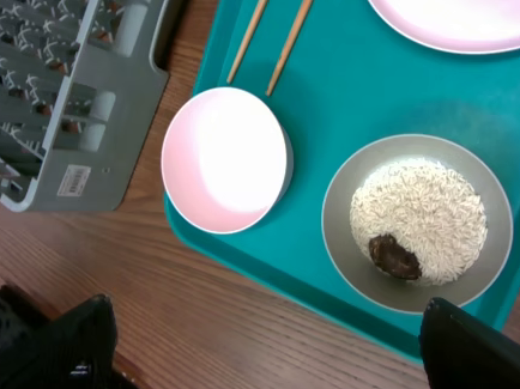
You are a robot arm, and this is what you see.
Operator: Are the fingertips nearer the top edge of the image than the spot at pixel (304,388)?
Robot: Yes.
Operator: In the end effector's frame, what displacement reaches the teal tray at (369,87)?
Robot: Right by 3.2 inches, up by 0.2 inches, forward by 9.6 inches.
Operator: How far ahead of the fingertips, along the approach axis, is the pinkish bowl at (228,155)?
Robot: About 10.3 inches.
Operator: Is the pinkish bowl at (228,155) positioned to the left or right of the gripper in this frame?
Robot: Left.
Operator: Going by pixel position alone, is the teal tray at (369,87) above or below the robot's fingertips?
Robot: Above.
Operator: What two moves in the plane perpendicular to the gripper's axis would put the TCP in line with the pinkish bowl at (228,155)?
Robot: Left by 1.4 inches, down by 2.4 inches.
